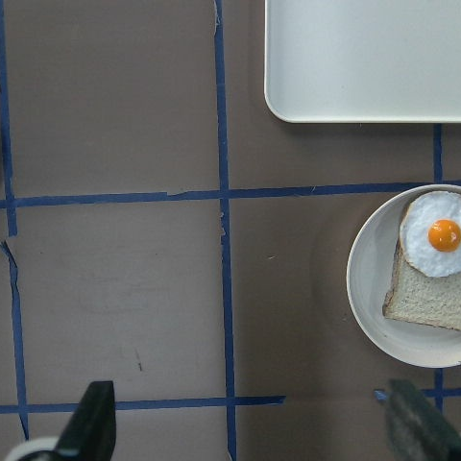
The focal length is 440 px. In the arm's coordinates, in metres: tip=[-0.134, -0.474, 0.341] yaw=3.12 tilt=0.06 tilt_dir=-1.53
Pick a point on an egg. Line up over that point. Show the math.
Egg: at (443, 230)
Spot straight below the gripper: (224, 267)
Offset right in the image ≈ 0.229 m
Offset up in the image ≈ 0.041 m
Image right, in the arm's axes = (cos(yaw), sin(yaw)) = (cos(3.12), sin(3.12)) = (-1.000, 0.022)
Image up, in the arm's axes = (-sin(yaw), cos(yaw)) = (-0.022, -1.000)
Move = offset right × image right + offset up × image up = 0.229 × (-1.000, 0.022) + 0.041 × (-0.022, -1.000) = (-0.230, -0.036) m
Target = tip + move = (-0.134, -0.474) + (-0.230, -0.036) = (-0.364, -0.510) m
Distance to move = √((-0.230)² + (-0.036)²) = 0.233 m
Lined up before the move (within 0.02 m)? 0.233 ≥ 0.02, so no
